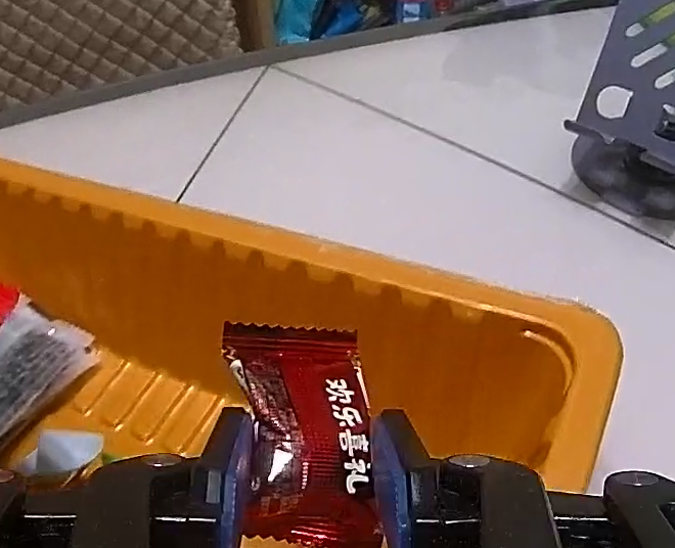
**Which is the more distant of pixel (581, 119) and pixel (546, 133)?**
Pixel (546, 133).

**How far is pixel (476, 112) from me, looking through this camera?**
About 411 millimetres.

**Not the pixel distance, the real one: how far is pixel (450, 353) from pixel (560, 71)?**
About 279 millimetres.

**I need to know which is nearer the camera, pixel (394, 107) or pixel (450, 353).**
Pixel (450, 353).

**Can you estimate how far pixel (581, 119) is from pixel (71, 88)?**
About 858 millimetres.

